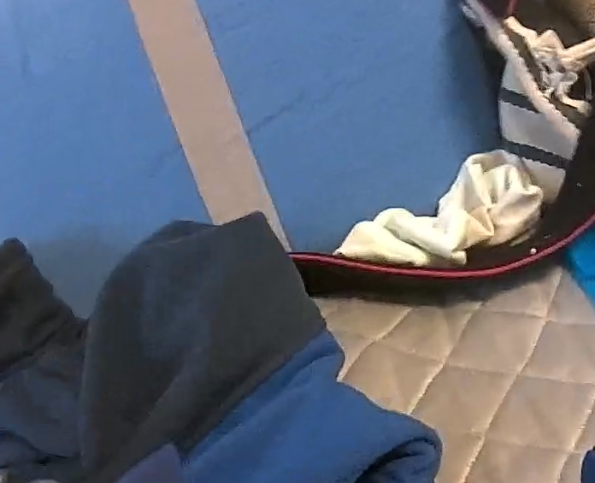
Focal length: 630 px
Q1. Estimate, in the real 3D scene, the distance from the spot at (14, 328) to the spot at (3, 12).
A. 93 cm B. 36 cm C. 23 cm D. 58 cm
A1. C. 23 cm

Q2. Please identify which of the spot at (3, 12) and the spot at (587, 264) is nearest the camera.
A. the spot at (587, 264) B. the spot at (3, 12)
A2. A. the spot at (587, 264)

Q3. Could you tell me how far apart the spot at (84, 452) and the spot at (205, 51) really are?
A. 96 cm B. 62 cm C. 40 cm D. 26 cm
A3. D. 26 cm

